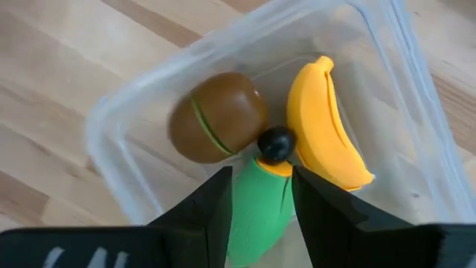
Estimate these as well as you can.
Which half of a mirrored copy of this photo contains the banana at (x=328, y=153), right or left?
left
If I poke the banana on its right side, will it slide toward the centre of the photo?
yes
